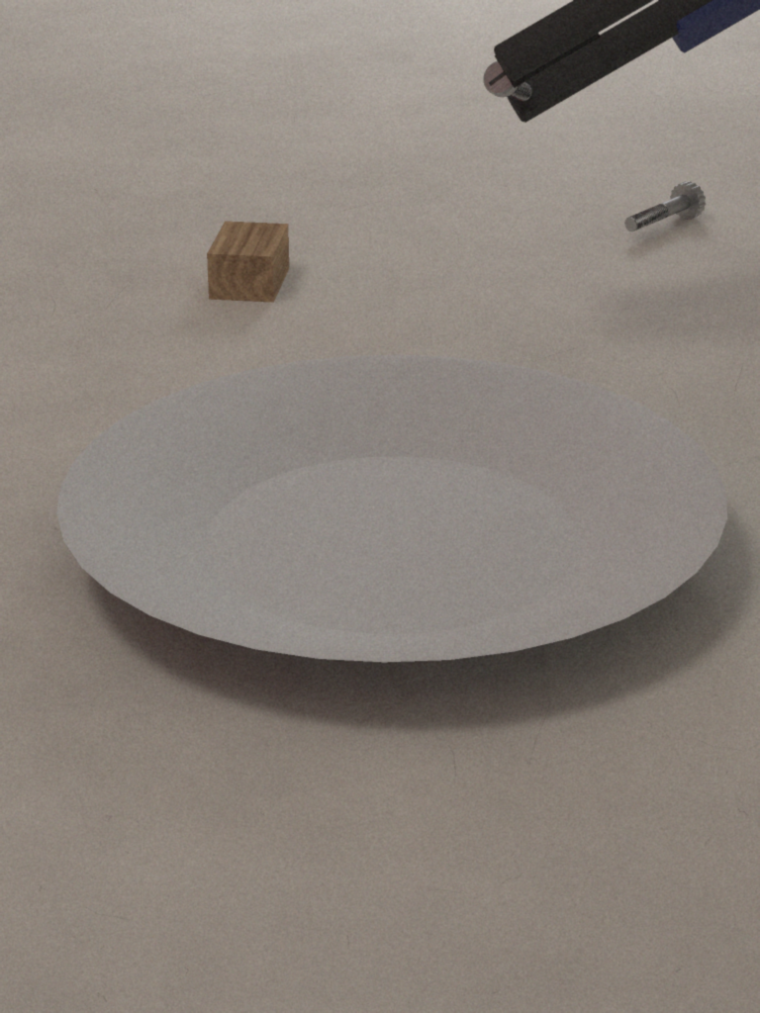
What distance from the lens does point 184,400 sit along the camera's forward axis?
0.728m

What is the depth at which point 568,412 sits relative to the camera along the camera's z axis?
28.62 inches

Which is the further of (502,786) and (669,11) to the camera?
(669,11)

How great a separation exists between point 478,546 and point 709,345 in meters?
0.173

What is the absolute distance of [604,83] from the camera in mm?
1075

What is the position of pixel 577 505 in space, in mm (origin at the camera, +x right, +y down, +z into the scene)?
(58, 0, 694)

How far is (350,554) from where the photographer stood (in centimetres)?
67.1

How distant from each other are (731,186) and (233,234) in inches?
8.61

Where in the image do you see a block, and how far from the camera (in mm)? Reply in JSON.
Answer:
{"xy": [248, 261], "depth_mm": 841}

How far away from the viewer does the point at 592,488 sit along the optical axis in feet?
2.288

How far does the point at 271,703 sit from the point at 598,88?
53.4 cm

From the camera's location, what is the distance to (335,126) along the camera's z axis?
102.3 centimetres

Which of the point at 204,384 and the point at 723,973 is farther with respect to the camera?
the point at 204,384

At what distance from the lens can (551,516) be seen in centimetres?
69.0

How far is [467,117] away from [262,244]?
0.215 meters

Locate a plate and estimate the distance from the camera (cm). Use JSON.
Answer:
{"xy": [392, 507], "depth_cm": 69.6}

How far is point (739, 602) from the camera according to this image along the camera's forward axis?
0.653m

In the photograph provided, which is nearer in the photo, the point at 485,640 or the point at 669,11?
the point at 485,640

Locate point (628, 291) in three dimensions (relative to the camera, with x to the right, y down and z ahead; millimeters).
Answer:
(90, -78, 854)
